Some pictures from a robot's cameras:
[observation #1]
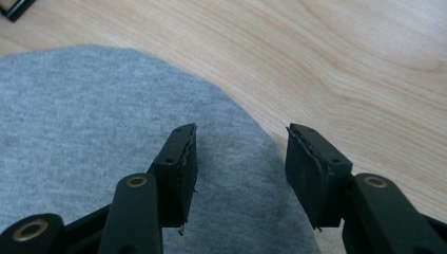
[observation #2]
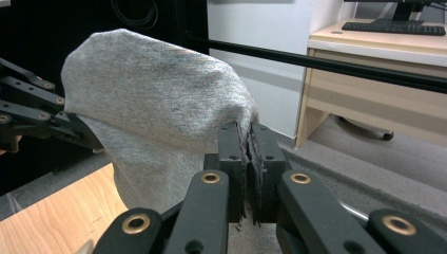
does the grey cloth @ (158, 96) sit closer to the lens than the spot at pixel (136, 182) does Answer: yes
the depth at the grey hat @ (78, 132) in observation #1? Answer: about 111 mm
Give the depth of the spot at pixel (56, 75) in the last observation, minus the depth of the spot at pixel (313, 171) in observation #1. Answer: 1088 mm
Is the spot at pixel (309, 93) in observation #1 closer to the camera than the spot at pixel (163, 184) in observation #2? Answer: yes
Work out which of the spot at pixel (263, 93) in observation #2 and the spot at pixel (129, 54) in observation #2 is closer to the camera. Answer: the spot at pixel (129, 54) in observation #2
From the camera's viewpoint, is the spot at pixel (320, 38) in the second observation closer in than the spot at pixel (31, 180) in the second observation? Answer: yes
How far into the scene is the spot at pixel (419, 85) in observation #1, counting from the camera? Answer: about 127 mm
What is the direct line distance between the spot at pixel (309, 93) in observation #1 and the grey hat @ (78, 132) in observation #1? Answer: about 120 mm
